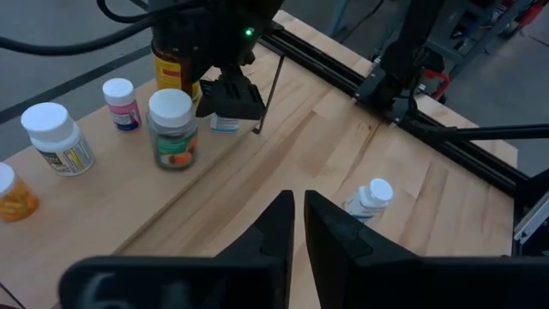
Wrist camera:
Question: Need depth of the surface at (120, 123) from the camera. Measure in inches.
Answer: 16.2 in

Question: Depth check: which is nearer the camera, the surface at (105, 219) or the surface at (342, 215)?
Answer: The surface at (342, 215)

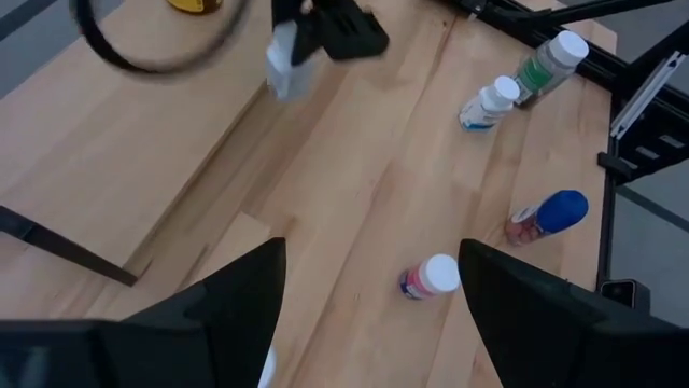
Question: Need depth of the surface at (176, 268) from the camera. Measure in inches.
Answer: 14.4 in

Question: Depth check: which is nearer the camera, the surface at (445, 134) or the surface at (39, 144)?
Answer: The surface at (39, 144)

